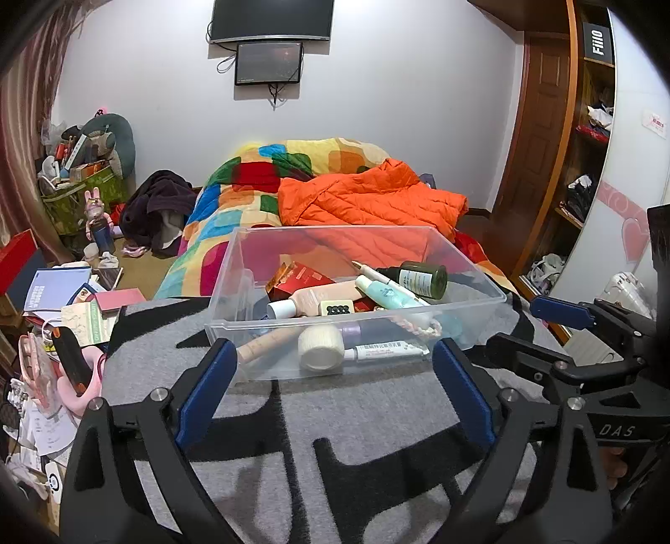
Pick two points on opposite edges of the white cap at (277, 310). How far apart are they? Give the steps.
Actual size ≈ 2.9 cm
Opposite edges: (267, 312), (296, 307)
Size in the image = √((296 - 267)² + (312 - 307)²) = 29 px
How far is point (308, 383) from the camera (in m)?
0.203
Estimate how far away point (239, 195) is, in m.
0.704
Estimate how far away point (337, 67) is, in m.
1.271
